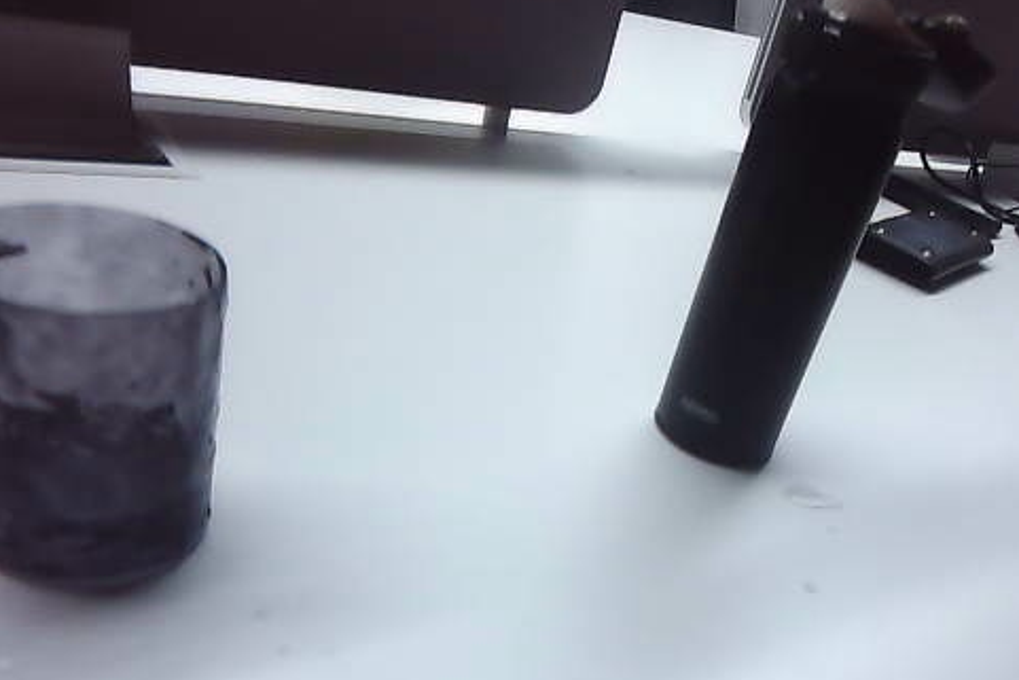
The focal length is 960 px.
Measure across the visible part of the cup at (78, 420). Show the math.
Physical size ≈ 12.1 cm
Endpoints: (78, 204), (78, 592)
Size in pixels = 592 - 204 = 388 px
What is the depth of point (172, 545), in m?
0.312
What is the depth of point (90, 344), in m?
0.257
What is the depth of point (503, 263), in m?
0.618
